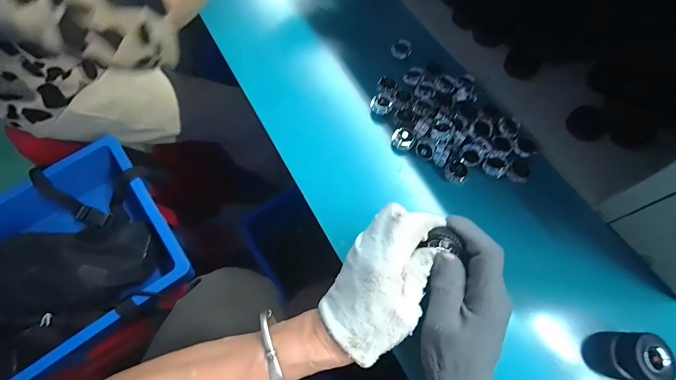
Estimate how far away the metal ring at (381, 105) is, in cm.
39.5
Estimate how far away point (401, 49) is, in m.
0.419
